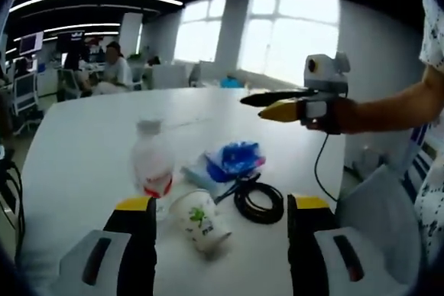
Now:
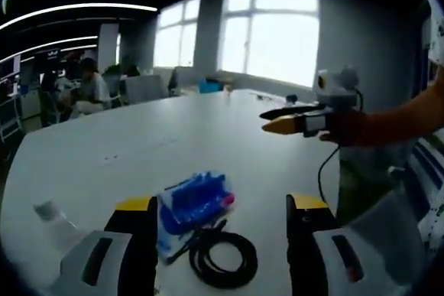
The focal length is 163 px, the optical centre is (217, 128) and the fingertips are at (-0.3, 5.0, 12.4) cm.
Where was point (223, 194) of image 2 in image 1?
[256, 157]
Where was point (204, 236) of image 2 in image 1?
[243, 185]
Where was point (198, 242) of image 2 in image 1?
[238, 188]
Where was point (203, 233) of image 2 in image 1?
[242, 183]
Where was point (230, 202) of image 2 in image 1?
[261, 163]
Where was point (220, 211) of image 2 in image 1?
[253, 169]
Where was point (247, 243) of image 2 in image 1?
[276, 191]
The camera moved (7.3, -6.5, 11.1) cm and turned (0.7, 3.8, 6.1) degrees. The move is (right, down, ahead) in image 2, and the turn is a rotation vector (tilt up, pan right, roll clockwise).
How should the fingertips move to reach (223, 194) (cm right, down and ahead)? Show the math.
Match in image 1: (256, 157)
Lens distortion: too large to triangulate
Estimated depth ≈ 32.2 cm
Right of the camera ≈ 1.3 cm
Down from the camera ≈ 13.9 cm
Offset = (right, down, depth) − fingertips = (1.3, 13.9, 32.2) − (-0.3, 5.0, 12.4) = (1.6, 8.9, 19.8) cm
Between the fingers? no
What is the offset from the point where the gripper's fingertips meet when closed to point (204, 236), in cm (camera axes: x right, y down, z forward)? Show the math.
Match in image 1: (243, 185)
Lens distortion: too large to triangulate
Estimated depth ≈ 23.3 cm
Right of the camera ≈ -2.2 cm
Down from the camera ≈ 18.5 cm
Offset = (right, down, depth) − fingertips = (-2.2, 18.5, 23.3) − (-0.3, 5.0, 12.4) = (-1.9, 13.5, 10.9) cm
Between the fingers? no
